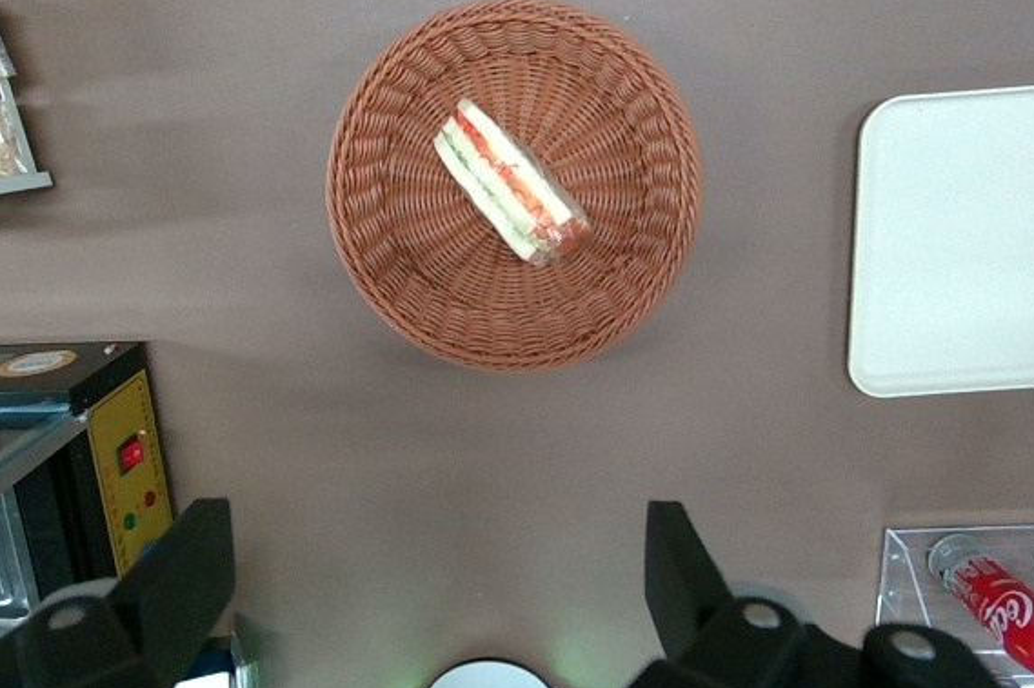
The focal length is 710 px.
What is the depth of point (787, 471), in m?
0.667
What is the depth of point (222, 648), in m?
0.700
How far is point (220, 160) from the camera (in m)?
0.608
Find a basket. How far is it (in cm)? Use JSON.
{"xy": [562, 80], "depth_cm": 56.8}
